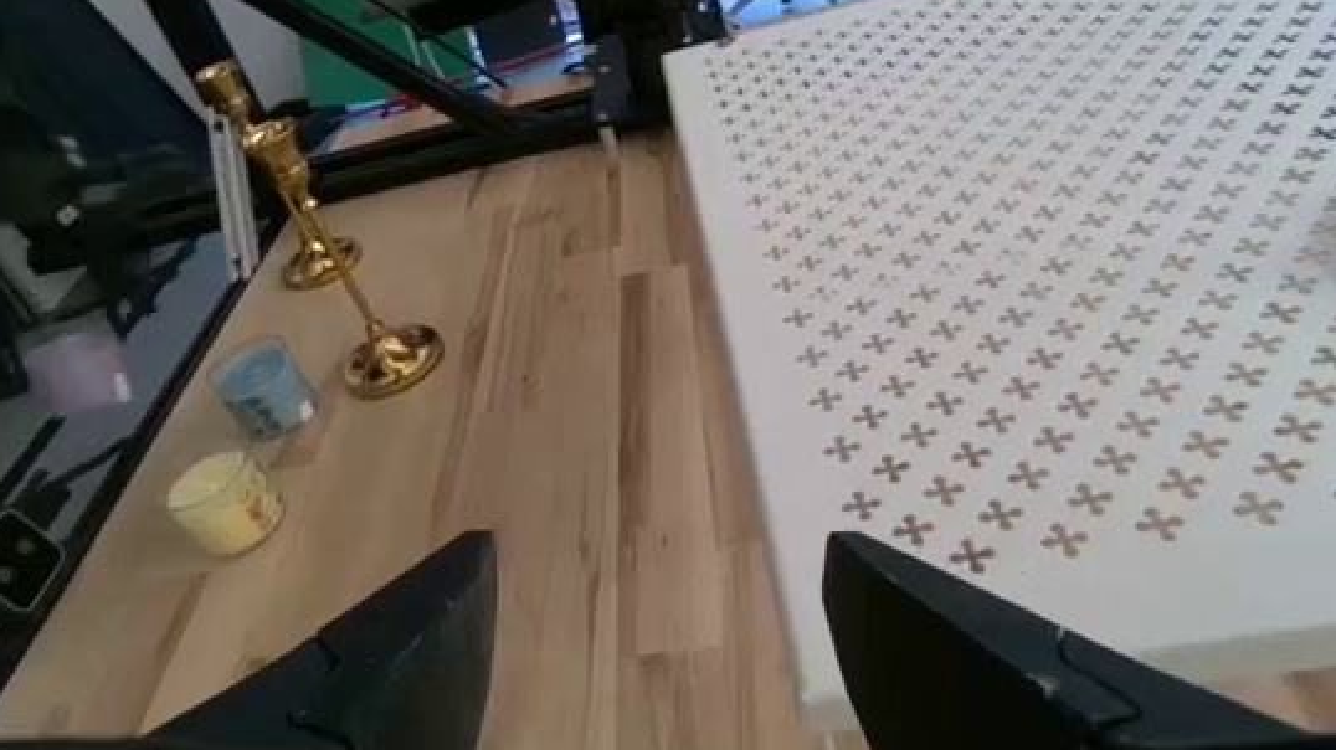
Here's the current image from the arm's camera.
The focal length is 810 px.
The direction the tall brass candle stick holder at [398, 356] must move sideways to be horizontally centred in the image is right.
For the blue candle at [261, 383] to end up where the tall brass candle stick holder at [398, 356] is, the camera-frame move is 0.076 m to the right, 0.018 m up and 0.026 m forward.
